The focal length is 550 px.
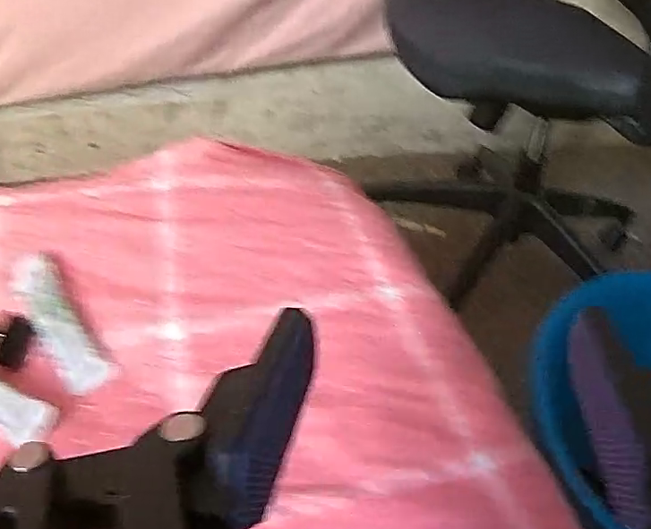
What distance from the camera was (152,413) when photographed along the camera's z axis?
0.702 feet

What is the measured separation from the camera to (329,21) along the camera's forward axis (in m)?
1.06

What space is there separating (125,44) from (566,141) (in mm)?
1223

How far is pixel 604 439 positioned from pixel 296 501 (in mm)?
130

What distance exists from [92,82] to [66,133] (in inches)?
6.63

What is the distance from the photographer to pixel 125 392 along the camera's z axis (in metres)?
0.22

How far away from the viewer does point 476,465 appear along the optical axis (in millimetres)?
197

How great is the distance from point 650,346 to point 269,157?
31.9cm

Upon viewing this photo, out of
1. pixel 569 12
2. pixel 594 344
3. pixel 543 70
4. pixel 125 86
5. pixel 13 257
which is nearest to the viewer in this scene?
pixel 594 344

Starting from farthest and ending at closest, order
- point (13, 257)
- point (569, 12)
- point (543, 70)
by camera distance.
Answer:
1. point (569, 12)
2. point (543, 70)
3. point (13, 257)

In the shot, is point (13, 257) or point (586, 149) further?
point (586, 149)

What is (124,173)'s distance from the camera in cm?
32.3

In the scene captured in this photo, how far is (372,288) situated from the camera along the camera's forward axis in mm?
272

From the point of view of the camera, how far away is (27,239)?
10.84 inches

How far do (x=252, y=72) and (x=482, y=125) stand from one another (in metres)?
0.56

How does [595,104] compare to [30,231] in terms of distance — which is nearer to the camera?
[30,231]

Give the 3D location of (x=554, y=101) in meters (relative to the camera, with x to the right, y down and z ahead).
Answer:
(0.267, -0.190, 0.586)

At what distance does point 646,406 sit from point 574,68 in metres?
0.61

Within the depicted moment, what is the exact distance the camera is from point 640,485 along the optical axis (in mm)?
64

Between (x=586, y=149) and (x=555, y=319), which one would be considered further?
(x=586, y=149)

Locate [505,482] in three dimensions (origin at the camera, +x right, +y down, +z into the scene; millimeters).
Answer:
(64, 86, 192)

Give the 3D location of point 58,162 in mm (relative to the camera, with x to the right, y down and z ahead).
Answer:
(-642, -212, 1180)

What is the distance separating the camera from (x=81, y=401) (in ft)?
0.70
